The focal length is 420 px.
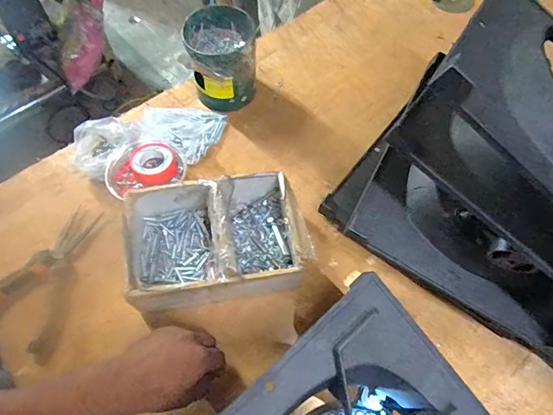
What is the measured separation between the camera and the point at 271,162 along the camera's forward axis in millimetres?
681

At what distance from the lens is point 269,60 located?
0.778 metres

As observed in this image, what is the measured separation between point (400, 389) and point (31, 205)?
553 millimetres

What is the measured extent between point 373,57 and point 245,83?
10.06 inches

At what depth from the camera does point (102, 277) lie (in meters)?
0.567

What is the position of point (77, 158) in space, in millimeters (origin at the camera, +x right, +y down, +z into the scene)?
(-291, -71, 614)

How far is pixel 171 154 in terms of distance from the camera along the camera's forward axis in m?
0.637

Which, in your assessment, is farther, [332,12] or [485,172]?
[332,12]

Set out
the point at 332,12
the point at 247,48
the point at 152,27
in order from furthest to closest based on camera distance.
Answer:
the point at 152,27, the point at 332,12, the point at 247,48

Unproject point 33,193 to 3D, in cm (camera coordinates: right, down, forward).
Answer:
(-36.2, -2.0, 62.9)

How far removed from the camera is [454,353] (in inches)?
21.37

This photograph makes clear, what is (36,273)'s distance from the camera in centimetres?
57.1

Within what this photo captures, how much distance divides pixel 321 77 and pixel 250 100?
13.6 centimetres

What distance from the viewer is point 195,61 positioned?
2.121 ft

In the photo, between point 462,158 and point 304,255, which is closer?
point 462,158

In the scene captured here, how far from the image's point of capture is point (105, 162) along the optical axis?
0.632m

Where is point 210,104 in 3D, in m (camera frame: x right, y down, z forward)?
(-0.112, -0.174, 0.714)

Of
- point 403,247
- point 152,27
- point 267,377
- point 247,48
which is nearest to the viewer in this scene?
point 267,377

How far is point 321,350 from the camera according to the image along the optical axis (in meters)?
0.404

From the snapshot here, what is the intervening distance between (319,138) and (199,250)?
272 mm

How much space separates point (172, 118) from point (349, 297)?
1.398 ft

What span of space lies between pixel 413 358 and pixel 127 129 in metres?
0.495

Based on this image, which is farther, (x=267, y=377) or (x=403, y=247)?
(x=403, y=247)
